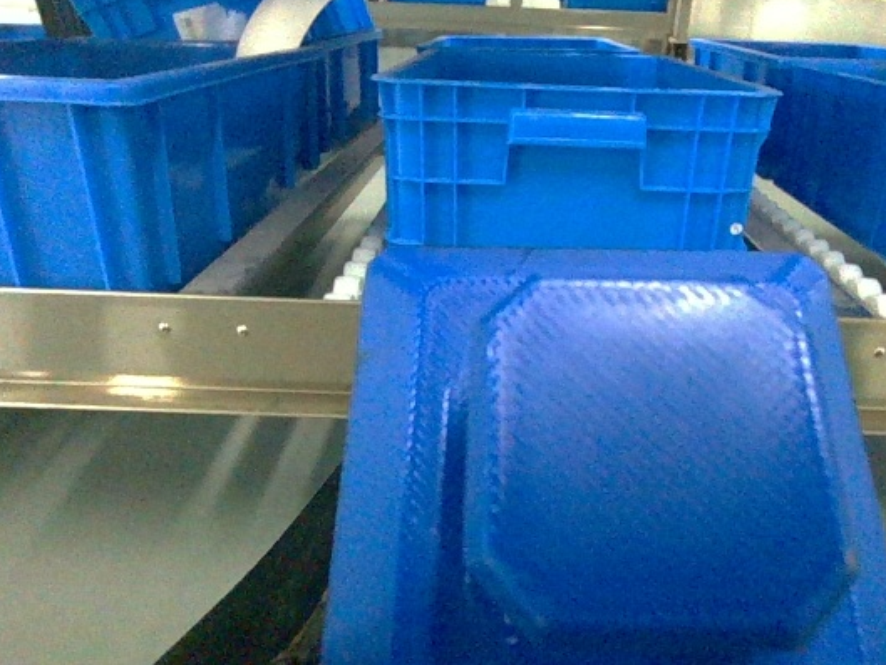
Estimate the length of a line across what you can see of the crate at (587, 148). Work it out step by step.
Physical size ≈ 29.2 cm
Endpoints: (386, 145), (756, 152)
Size in the image = √((756 - 386)² + (152 - 145)²) = 370 px
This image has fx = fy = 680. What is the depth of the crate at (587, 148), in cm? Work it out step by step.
Distance = focal length × physical size / size in the image = 680 × 29.2 / 370 = 53.7 cm
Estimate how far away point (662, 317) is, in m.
0.068
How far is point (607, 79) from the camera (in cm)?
89.6
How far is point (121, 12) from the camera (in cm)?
89.0
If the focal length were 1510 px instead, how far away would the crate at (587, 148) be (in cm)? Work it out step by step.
Distance = focal length × physical size / size in the image = 1510 × 29.2 / 370 = 119.2 cm
